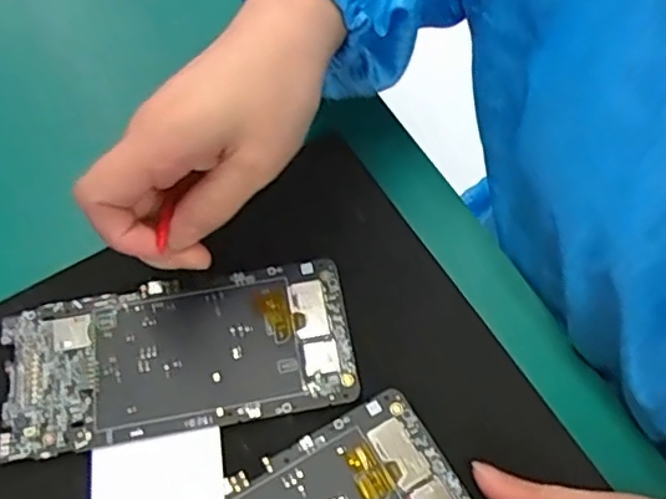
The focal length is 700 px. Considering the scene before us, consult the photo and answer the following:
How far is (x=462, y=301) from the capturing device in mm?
329

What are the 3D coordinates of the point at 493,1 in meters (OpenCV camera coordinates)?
(0.068, -0.105, 0.296)

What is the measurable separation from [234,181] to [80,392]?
118 millimetres

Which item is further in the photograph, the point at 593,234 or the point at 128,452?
the point at 128,452

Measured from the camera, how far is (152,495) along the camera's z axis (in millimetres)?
291

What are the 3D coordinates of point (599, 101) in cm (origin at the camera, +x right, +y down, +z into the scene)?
(9.5, -5.3, 24.5)

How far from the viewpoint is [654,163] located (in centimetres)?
22.9

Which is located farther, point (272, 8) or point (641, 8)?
point (272, 8)

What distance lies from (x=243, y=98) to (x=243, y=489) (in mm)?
160

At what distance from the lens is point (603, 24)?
241 millimetres

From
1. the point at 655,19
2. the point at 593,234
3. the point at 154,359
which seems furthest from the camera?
the point at 154,359

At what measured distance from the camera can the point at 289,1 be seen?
29.7cm

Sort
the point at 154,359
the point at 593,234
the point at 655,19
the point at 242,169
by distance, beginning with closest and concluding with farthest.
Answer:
the point at 655,19
the point at 593,234
the point at 242,169
the point at 154,359

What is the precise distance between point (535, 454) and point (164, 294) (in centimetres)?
18.5

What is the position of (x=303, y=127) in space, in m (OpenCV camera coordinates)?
(-0.012, -0.050, 0.291)

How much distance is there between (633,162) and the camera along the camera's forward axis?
0.235 meters

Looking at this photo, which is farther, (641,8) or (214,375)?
(214,375)

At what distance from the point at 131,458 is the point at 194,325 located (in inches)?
2.53

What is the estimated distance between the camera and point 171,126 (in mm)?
273

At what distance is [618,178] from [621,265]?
0.104 feet

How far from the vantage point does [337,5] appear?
0.966 feet

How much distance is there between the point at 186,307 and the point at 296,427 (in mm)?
79

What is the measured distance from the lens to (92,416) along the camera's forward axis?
30.5 cm
